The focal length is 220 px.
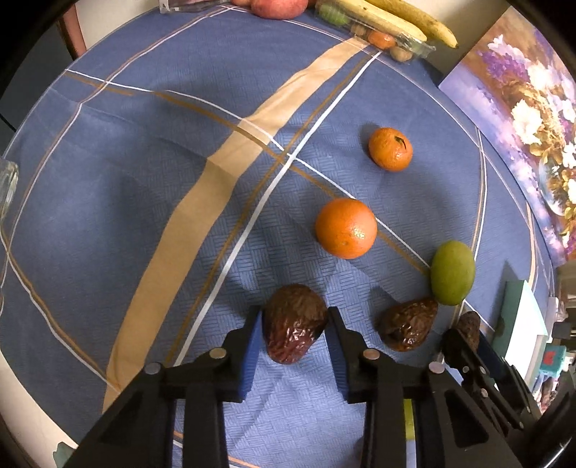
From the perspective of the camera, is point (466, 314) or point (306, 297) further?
point (466, 314)

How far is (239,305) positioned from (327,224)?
68 mm

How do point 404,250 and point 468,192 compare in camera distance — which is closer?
point 404,250

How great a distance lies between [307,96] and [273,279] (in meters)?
0.15

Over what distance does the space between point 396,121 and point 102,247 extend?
26.5 cm

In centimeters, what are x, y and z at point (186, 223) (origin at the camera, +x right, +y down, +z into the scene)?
(-6.3, -1.8, 12.2)

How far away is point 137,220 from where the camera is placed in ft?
0.38

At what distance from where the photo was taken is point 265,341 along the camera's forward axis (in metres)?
0.11

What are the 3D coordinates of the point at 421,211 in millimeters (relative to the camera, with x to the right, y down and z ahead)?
(109, -35, 159)

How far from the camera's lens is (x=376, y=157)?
0.15 meters

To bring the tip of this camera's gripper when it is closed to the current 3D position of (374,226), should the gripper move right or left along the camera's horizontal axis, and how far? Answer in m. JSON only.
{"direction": "right", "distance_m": 0.048}

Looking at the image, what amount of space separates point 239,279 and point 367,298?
0.276 ft

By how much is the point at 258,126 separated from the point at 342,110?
75mm

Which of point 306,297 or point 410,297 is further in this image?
point 410,297

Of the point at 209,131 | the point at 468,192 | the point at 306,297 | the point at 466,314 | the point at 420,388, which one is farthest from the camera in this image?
the point at 468,192

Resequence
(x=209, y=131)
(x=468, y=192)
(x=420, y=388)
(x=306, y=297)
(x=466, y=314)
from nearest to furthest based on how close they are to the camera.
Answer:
(x=420, y=388)
(x=306, y=297)
(x=209, y=131)
(x=466, y=314)
(x=468, y=192)

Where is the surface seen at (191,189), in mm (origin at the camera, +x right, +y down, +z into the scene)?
(-62, -40, 124)

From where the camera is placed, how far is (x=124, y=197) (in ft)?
0.37

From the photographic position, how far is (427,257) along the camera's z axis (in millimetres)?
155

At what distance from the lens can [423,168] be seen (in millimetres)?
166

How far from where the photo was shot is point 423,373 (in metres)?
0.07

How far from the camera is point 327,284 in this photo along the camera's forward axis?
0.444ft

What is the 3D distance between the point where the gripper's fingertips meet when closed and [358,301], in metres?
0.04

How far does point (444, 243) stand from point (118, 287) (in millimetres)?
234

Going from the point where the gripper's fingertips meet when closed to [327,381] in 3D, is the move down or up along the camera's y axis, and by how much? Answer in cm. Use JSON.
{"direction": "down", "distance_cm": 5.0}

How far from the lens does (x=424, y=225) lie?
0.517ft

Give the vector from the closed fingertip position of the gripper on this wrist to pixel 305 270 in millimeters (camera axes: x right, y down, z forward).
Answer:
(9, -24, 3)
